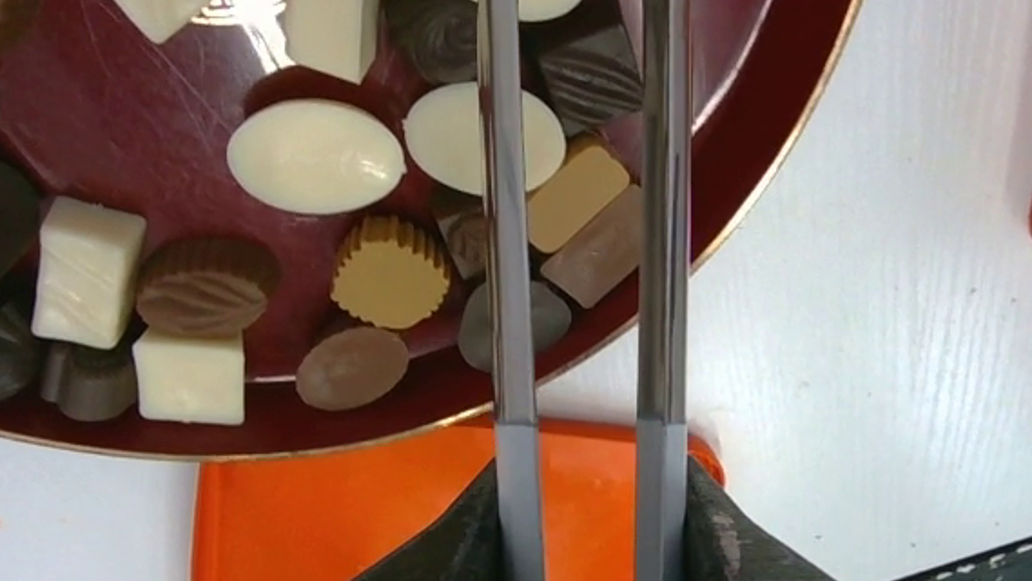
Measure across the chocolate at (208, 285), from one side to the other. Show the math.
True span ≈ 2.6 cm
Edges: (208, 238), (208, 336)
Span in the image = 336 − 238 = 98 px
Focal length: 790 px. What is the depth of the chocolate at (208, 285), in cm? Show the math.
Distance from the camera = focal length × true span / span in the image = 790 × 2.6 / 98 = 21.0 cm
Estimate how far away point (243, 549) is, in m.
0.281
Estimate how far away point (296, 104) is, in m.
0.180
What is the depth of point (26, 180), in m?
0.188
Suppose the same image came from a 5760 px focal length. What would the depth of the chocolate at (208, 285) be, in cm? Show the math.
Distance from the camera = focal length × true span / span in the image = 5760 × 2.6 / 98 = 152.8 cm
